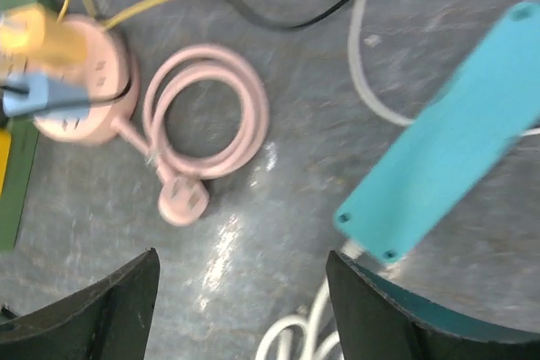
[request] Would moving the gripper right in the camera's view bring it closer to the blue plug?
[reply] No.
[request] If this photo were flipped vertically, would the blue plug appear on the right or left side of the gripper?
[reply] Left.
